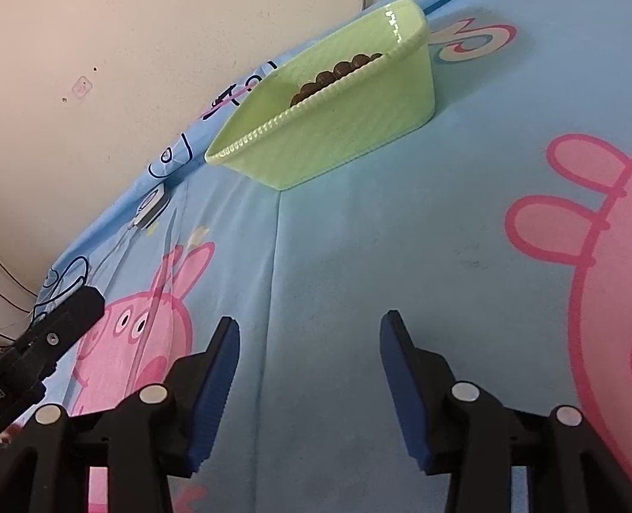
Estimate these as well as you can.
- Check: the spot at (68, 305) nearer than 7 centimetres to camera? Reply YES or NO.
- NO
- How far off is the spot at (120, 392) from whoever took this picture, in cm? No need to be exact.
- I'd say 22 centimetres.
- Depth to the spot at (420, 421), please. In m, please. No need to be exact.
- It's 0.08 metres away.
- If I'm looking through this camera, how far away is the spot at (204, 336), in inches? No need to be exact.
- Roughly 8 inches.
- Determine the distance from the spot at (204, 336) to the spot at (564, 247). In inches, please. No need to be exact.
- 8 inches
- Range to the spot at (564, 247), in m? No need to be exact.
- Maybe 0.11 metres.
